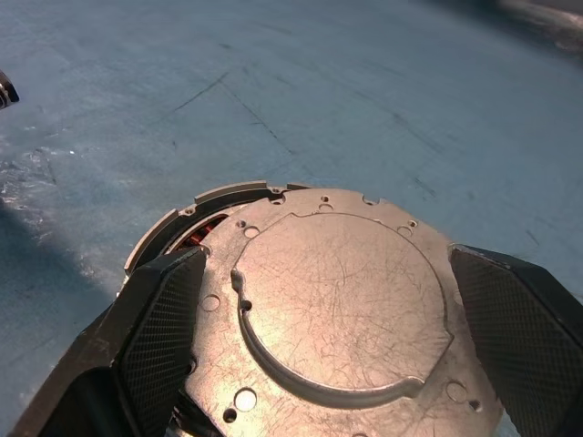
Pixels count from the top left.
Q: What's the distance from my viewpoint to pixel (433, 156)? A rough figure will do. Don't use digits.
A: nine inches
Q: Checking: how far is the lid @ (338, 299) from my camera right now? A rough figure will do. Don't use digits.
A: four inches
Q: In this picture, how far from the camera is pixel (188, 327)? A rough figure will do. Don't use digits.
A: three inches
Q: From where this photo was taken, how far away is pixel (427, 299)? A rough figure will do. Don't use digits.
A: four inches
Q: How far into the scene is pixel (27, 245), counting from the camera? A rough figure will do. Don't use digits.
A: six inches
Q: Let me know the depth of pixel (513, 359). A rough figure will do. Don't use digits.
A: three inches
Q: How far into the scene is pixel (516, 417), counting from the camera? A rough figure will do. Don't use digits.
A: three inches
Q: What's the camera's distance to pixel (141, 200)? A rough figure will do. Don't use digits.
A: seven inches
